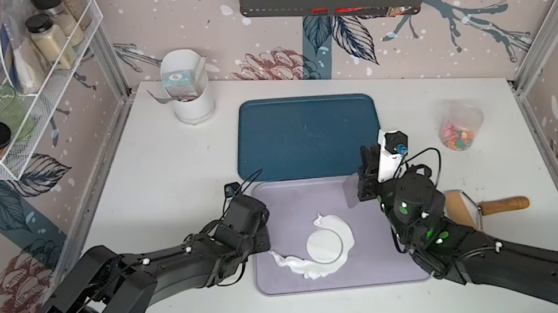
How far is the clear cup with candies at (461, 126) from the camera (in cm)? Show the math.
Endpoints: (461, 102), (461, 151)
True span ≈ 12.8 cm
Span in the image = 151 - 102 = 49 px
Focal length ≈ 420 px
Distance = focal length · true span / span in the image = 420 · 12.8 / 49 = 109.7 cm
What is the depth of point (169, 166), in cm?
104.6
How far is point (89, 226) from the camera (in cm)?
96.0
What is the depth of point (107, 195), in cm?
101.8
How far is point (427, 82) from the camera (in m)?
1.239
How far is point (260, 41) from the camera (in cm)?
117.6
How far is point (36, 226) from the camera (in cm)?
88.4
